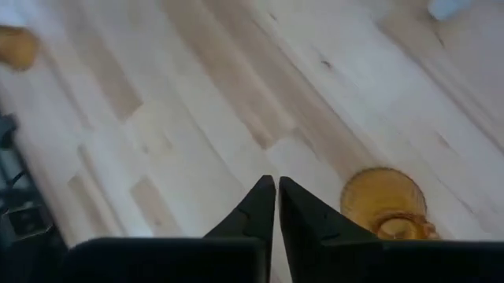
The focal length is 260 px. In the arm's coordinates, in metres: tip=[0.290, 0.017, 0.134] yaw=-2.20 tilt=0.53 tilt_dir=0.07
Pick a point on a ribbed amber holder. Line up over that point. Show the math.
Ribbed amber holder: pixel (383, 205)
Where the gripper would land: (313, 169)
Error right in the image: about 0.053 m
Error up in the image: about -0.026 m
Image right, in the arm's axes = (cos(yaw), sin(yaw)) = (cos(-2.20), sin(-2.20)) = (-0.589, -0.808)
Image up, in the arm's axes = (-sin(yaw), cos(yaw)) = (0.808, -0.589)
Move = error right * image right + error up * image up = 0.053 * (-0.589, -0.808) + (-0.026) * (0.808, -0.589) = (-0.052, -0.028) m
Target = tip + move = (0.290, 0.017) + (-0.052, -0.028) = (0.238, -0.011) m
Distance to move = sqrt((-0.052)^2 + (-0.028)^2) = 0.059 m
Lined up already (within 0.02 m)? 0.059 >= 0.02, so no
